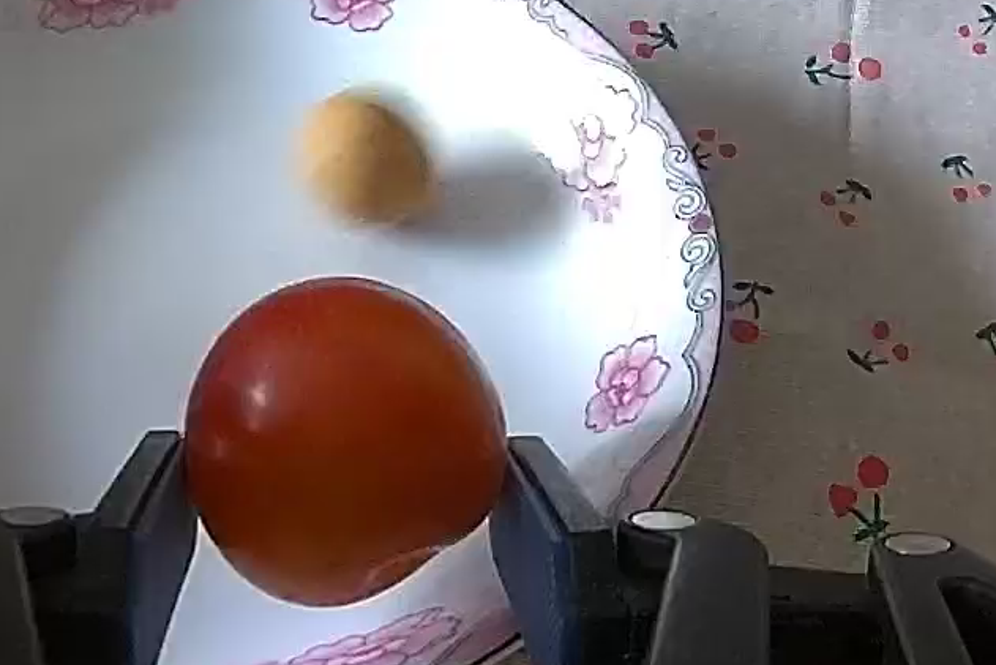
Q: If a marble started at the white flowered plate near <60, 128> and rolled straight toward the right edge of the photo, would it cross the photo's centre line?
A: yes
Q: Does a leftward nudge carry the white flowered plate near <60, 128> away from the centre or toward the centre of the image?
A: away from the centre
